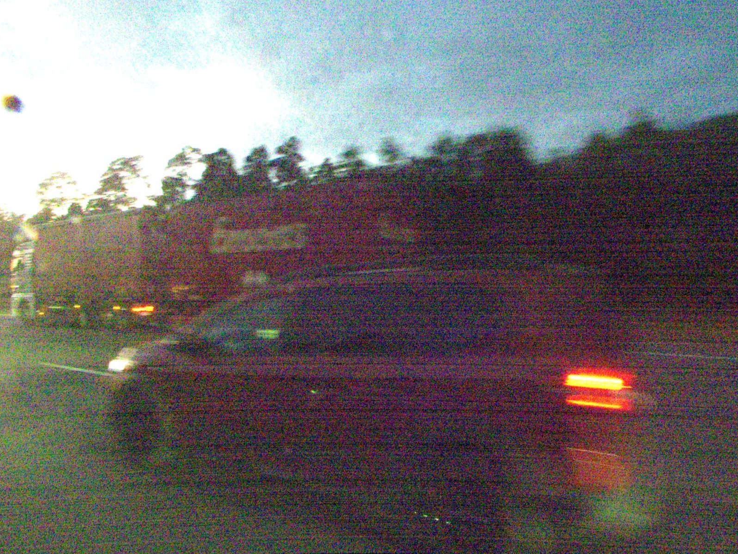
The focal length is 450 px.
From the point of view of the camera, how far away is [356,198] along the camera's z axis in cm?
1054

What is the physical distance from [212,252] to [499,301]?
38.7 feet

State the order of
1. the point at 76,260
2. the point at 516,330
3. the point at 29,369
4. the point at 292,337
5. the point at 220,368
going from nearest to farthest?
the point at 516,330, the point at 292,337, the point at 220,368, the point at 29,369, the point at 76,260

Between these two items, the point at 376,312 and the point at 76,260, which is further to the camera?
the point at 76,260

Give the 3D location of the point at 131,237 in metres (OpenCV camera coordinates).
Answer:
(-7.99, -1.29, 15.04)

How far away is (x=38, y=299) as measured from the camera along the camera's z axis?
61.9ft

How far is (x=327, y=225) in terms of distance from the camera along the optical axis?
35.9ft

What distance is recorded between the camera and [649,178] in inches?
1265

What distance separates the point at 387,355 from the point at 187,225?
1375 centimetres

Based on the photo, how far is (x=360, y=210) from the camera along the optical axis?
1048 centimetres

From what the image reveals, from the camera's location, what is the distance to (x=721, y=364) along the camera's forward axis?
9.00 m

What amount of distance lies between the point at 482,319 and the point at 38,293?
70.4ft

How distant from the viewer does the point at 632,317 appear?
213cm

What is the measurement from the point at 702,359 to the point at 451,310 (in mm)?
9611

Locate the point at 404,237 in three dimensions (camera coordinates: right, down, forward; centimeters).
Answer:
(76, -83, 992)

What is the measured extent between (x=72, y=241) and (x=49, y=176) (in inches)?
2722

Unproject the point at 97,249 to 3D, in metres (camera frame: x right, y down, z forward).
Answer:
(-9.82, -0.93, 16.07)

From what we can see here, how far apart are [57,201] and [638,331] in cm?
8383

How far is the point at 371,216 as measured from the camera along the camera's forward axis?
1033 cm

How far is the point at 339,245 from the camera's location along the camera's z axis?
10741 mm

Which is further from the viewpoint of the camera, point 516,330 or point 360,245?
point 360,245

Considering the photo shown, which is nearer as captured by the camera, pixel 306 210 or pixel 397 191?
pixel 397 191

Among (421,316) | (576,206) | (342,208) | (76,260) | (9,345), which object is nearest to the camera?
(421,316)
